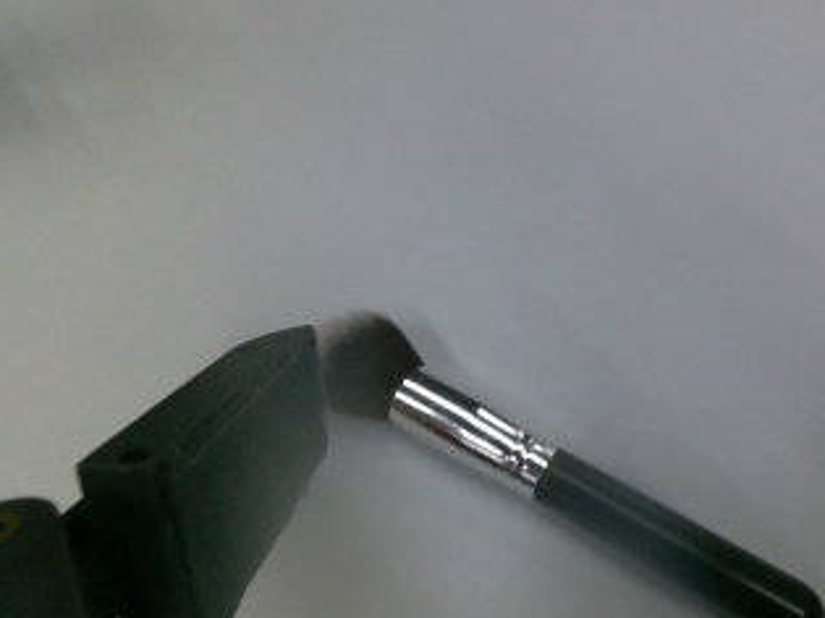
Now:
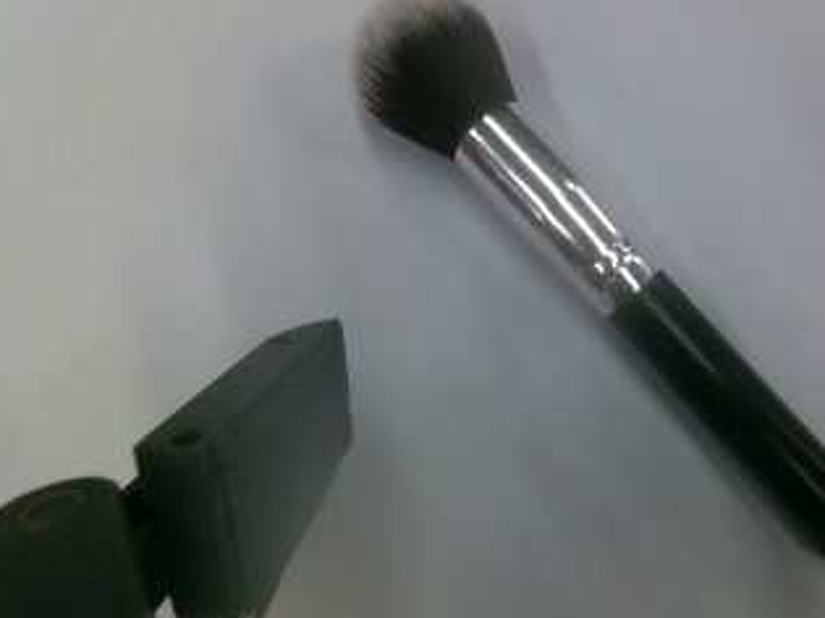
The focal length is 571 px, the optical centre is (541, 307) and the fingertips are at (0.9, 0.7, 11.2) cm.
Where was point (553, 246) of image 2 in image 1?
[476, 457]
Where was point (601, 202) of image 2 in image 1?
[502, 415]
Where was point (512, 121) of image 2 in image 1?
[423, 378]
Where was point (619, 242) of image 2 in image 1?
[522, 437]
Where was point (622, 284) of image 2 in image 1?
[534, 467]
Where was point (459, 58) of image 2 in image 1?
[378, 348]
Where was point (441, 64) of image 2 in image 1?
[366, 354]
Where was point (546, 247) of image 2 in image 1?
[471, 460]
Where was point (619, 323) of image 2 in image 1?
[540, 497]
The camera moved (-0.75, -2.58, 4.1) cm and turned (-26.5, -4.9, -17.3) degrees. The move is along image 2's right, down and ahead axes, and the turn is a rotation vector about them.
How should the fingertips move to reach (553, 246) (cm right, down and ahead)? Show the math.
Same point in image 1: (476, 457)
Lens distortion: small
Without the rotation = (476, 457) rotated by (26.5, 4.9, 17.3) degrees = (524, 173)
Disparity in y = 173 - 246 = -73 px
Pixels from centre = 173 - 307 = -134 px
Depth = (focal length * move down - pixels from centre * move ahead) / disparity = (571 * (-2.58) - (-134) * 4.1) / (-73) = (-1473.18 - (-549.4)) / (-73) = -923.78 / (-73) = 12.7 cm
Right of the camera = (x - centre x) * depth / focal length = (553 - 541) * 12.7 / 571 = 0.3 cm
Down from the camera = (y - centre y) * depth / focal length = (246 - 307) * 12.7 / 571 = -1.4 cm
Offset = (right, down, depth) - fingertips = (0.3, -1.4, 12.7) - (0.9, 0.7, 11.2) = (-0.6, -2.1, 1.5) cm
Between the fingers? no
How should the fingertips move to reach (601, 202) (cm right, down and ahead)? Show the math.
Same point in image 1: (502, 415)
Lens distortion: small
Without the rotation = (502, 415) rotated by (26.5, 4.9, 17.3) degrees = (561, 140)
Disparity in y = 140 - 202 = -62 px
Pixels from centre = 140 - 307 = -167 px
Depth = (focal length * move down - pixels from centre * move ahead) / disparity = (571 * (-2.58) - (-167) * 4.1) / (-62) = (-1473.18 - (-684.7)) / (-62) = -788.48 / (-62) = 12.7 cm
Right of the camera = (x - centre x) * depth / focal length = (601 - 541) * 12.7 / 571 = 1.3 cm
Down from the camera = (y - centre y) * depth / focal length = (202 - 307) * 12.7 / 571 = -2.3 cm
Offset = (right, down, depth) - fingertips = (1.3, -2.3, 12.7) - (0.9, 0.7, 11.2) = (0.4, -3.0, 1.5) cm
Between the fingers? no
